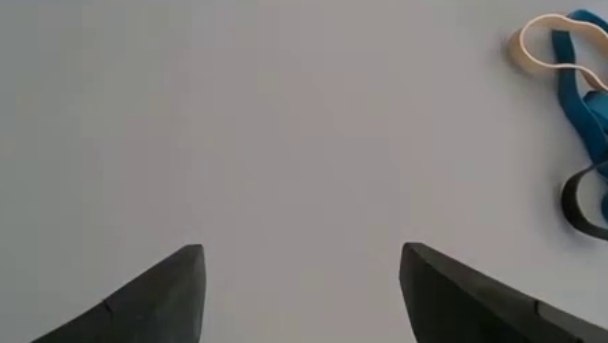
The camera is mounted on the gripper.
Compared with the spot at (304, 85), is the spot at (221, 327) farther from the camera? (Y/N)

N

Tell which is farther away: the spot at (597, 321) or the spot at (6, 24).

The spot at (597, 321)

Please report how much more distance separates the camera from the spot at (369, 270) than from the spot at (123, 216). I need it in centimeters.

3.7 cm

